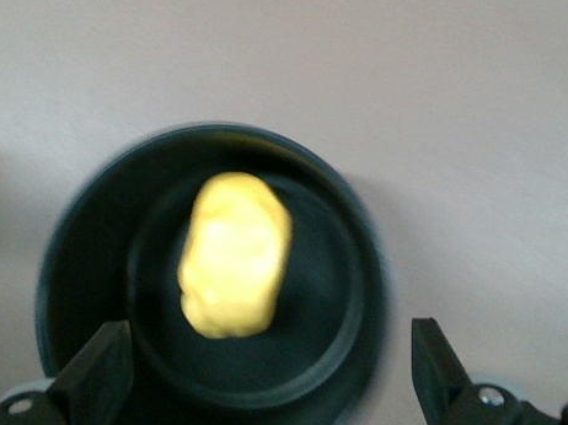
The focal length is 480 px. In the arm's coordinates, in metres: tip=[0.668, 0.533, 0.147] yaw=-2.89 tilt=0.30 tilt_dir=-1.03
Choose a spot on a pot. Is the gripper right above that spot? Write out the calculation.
Pot: pixel (325, 337)
Going straight down, the gripper lands at: (302, 287)
Gap right in the picture ≈ 0.013 m
Gap up in the picture ≈ -0.029 m
Picture right, in the arm's axes = (cos(yaw), sin(yaw)) = (cos(-2.89), sin(-2.89)) = (-0.969, -0.249)
Picture up, in the arm's axes = (-sin(yaw), cos(yaw)) = (0.249, -0.969)
Move = gap right · picture right + gap up · picture up = 0.013 · (-0.969, -0.249) + (-0.029) · (0.249, -0.969) = (-0.020, 0.025) m
Goal = tip + move = (0.668, 0.533) + (-0.020, 0.025) = (0.648, 0.558) m
Distance to move = √((-0.020)² + 0.025²) = 0.032 m
Lined up (within 0.02 m)? 0.032 ≥ 0.02, so no
